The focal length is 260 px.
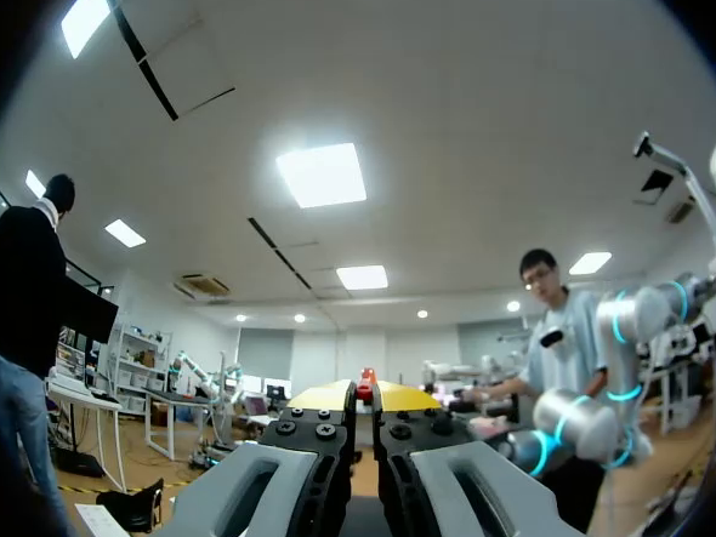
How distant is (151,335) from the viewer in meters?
3.344

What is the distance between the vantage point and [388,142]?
5.314 ft

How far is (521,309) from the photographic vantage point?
4.453 meters

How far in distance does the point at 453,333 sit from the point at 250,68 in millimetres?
5323

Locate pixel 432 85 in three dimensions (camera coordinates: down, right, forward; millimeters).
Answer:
(-1087, 427, 1191)

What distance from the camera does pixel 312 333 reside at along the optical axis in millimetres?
5402

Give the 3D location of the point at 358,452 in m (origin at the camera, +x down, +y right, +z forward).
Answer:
(1.526, -0.011, 1.735)

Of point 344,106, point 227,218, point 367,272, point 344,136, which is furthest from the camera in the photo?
point 367,272

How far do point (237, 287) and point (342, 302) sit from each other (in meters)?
1.769

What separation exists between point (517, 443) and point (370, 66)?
1678 mm

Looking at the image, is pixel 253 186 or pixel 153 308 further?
pixel 153 308

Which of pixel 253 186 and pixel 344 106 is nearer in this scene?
pixel 344 106

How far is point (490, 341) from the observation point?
186.33 inches

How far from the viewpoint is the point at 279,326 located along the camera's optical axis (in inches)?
210.88

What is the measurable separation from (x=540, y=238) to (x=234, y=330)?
6.603 metres

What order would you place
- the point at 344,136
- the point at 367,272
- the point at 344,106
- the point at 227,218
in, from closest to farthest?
the point at 344,106
the point at 344,136
the point at 227,218
the point at 367,272

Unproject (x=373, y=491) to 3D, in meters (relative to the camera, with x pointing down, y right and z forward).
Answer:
(2.338, 0.128, 1.935)

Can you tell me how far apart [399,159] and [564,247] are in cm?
268.2

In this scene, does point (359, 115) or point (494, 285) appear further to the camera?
point (494, 285)

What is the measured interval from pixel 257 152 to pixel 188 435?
4140 mm

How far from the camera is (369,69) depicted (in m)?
1.132

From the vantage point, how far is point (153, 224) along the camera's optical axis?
2.319 meters

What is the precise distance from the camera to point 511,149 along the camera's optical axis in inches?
60.31
